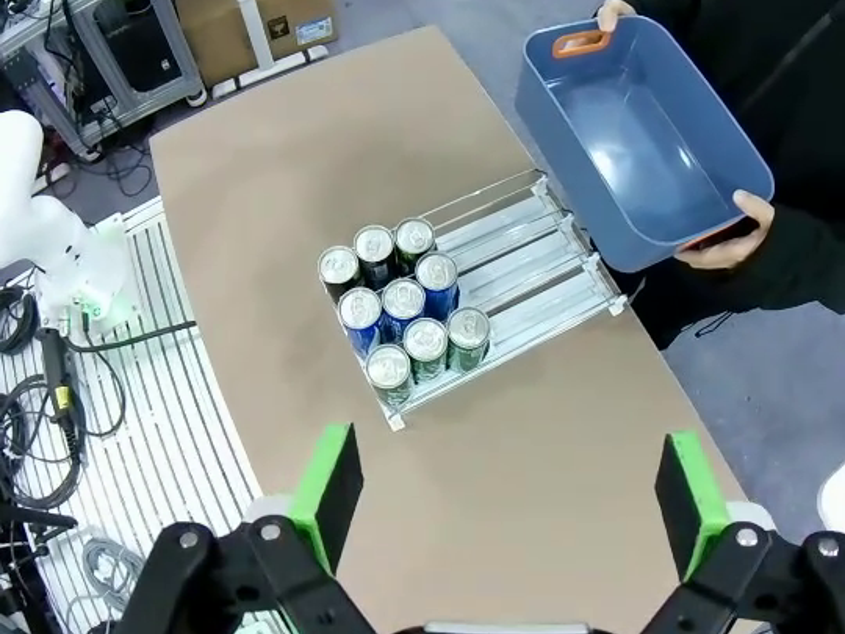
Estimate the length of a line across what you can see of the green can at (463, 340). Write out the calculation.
Physical size ≈ 4.5 cm
Edges: (449, 340), (489, 340)
Size in the image = 489 − 449 = 40 px
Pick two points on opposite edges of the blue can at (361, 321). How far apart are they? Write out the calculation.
Physical size ≈ 4.6 cm
Edges: (345, 327), (382, 315)
Size in the image = √((382 − 345)² + (327 − 315)²) = 39 px
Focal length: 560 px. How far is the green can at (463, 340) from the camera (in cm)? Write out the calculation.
Distance = focal length × physical size ÷ size in the image = 560 × 4.5 ÷ 40 = 63.0 cm
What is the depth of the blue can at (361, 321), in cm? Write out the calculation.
Distance = focal length × physical size ÷ size in the image = 560 × 4.6 ÷ 39 = 66.1 cm
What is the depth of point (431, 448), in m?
0.728
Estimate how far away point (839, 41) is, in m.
0.477
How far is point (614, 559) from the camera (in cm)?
68.8
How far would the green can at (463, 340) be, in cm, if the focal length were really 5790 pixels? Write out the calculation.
Distance = focal length × physical size ÷ size in the image = 5790 × 4.5 ÷ 40 = 651.4 cm
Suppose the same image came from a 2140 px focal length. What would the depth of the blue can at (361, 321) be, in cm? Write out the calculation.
Distance = focal length × physical size ÷ size in the image = 2140 × 4.6 ÷ 39 = 252.4 cm
